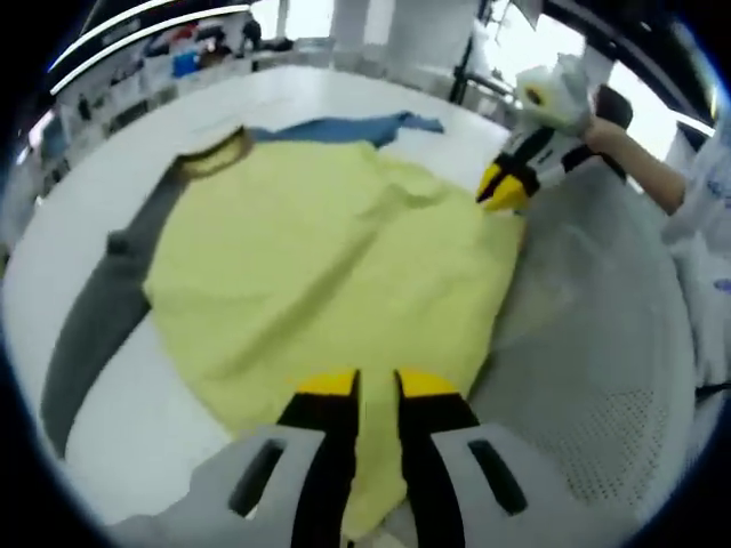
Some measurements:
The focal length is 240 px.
In this image, the depth of the yellow shirt located at (x=331, y=251) is roughly 21 centimeters.
The camera sees the point at (x=501, y=359) at a depth of 18 centimeters.
Along the camera's viewing axis, the point at (x=512, y=397) is 15 centimeters out.
The range from the camera to the point at (x=351, y=392) is 8 centimeters.
Between the point at (x=320, y=125) and the point at (x=378, y=249), the one closer to the camera is the point at (x=378, y=249).
